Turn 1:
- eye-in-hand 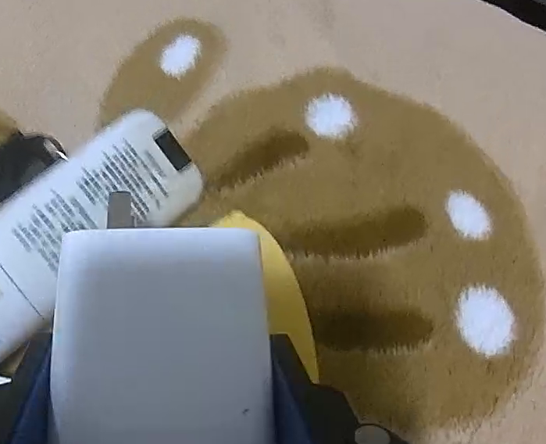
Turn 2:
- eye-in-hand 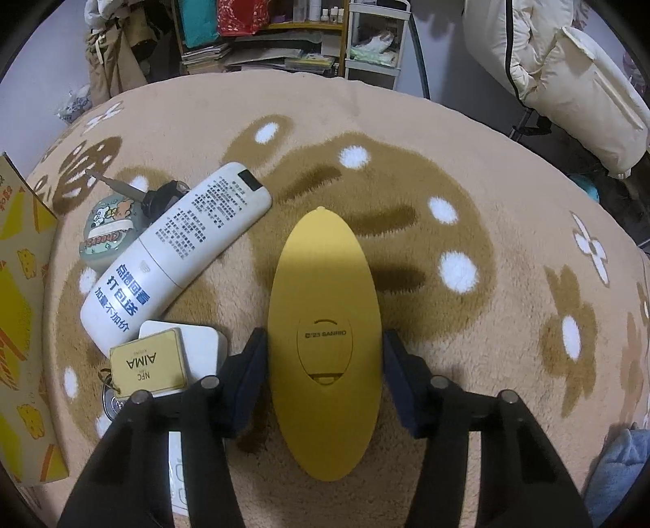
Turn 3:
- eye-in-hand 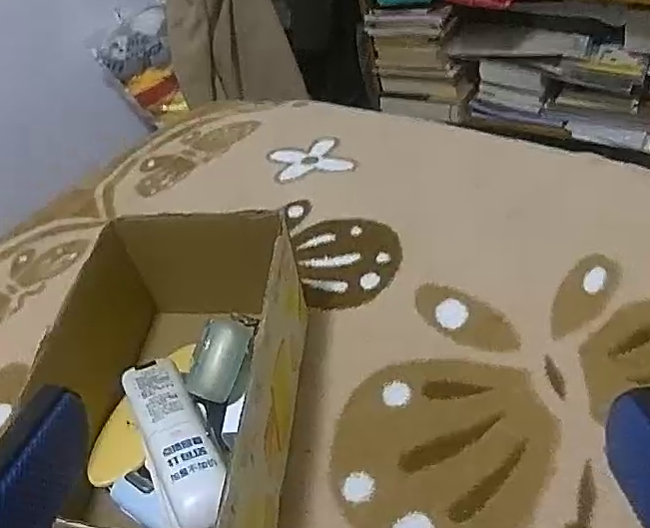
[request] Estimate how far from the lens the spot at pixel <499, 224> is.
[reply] The camera is 52.3 centimeters from the spot at pixel <499, 224>.
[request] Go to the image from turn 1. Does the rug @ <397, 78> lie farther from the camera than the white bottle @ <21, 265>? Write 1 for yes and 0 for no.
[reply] 1
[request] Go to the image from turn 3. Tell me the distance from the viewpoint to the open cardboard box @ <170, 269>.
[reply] Looks like 47.1 centimeters.
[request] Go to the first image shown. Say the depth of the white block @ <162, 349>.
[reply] The camera is 9.7 centimeters from the white block @ <162, 349>.
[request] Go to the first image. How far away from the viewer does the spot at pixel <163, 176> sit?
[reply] The spot at pixel <163, 176> sits about 16.1 centimeters away.
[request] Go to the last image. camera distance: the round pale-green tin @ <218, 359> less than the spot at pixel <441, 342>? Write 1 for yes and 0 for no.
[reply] 1
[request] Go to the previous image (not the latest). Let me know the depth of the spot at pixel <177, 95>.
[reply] The depth is 22.5 centimeters.
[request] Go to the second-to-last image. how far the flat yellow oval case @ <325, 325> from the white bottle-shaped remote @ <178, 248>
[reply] Looks like 8.1 centimeters.
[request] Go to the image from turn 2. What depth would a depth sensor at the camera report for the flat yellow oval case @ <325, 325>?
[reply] Estimated at 11.0 centimeters.
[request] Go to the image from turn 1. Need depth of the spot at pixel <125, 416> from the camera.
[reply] Its depth is about 8.9 centimeters.
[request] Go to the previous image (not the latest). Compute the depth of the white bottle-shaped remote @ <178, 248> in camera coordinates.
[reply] It's about 10.9 centimeters away.
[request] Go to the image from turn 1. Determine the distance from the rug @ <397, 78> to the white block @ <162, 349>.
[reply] 17.9 centimeters
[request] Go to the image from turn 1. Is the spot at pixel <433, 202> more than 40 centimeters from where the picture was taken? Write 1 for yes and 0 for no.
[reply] 0
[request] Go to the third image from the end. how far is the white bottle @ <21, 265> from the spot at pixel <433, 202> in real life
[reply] roughly 15.1 centimeters
